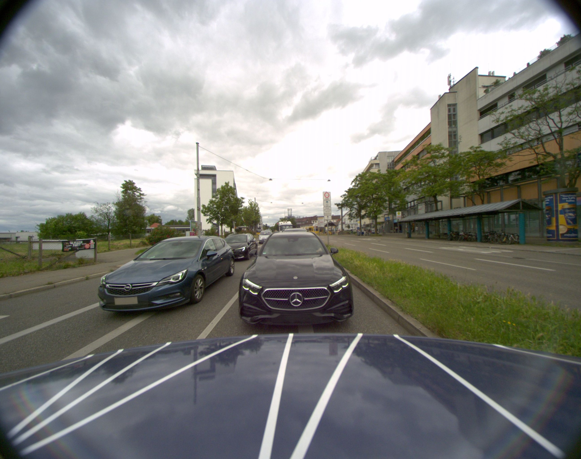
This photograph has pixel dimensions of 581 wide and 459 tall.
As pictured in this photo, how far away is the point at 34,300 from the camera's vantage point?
5.50 meters

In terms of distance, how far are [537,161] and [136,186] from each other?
237 ft

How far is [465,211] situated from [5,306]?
96.2 feet

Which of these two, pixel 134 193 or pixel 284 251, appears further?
pixel 134 193

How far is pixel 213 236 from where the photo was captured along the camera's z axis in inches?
946

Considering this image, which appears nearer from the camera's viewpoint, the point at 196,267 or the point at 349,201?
the point at 196,267

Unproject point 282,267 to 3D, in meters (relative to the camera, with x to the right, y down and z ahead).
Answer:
(-0.17, 0.70, 3.97)

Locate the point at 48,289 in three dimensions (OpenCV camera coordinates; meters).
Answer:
(-7.39, 1.75, 6.18)

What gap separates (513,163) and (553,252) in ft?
61.7

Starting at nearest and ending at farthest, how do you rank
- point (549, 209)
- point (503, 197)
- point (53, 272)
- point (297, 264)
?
1. point (297, 264)
2. point (53, 272)
3. point (549, 209)
4. point (503, 197)

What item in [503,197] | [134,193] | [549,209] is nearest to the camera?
[549,209]

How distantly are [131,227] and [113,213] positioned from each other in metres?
5.45

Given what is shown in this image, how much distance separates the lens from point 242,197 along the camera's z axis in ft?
98.9

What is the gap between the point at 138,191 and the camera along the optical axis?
52.5 metres

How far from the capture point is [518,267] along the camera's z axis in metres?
8.97

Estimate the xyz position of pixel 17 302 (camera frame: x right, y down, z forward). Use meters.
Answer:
(-7.19, 1.85, 5.35)

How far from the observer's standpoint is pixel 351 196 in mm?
40504

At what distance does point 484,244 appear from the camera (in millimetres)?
18172

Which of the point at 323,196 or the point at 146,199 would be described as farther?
the point at 146,199

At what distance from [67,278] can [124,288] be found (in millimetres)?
6724

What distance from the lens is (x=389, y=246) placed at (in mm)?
18967

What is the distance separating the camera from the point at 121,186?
5024 cm

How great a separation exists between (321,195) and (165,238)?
12017 millimetres
